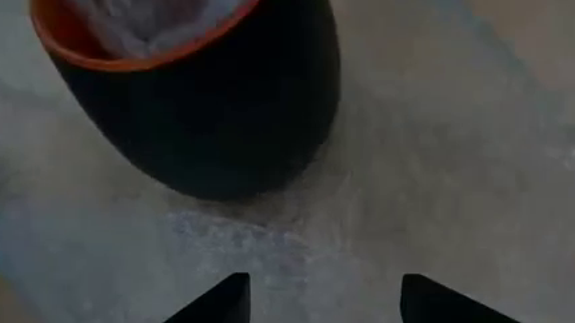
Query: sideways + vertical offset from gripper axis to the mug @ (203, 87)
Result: 3.7 cm left / 4.7 cm up
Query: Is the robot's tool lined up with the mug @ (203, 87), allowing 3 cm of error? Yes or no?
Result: no
